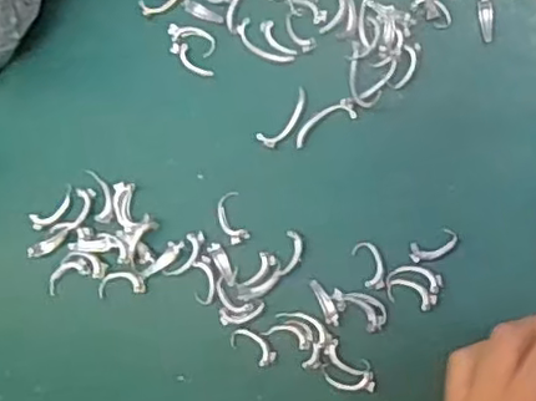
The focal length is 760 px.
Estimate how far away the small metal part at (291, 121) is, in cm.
33.2
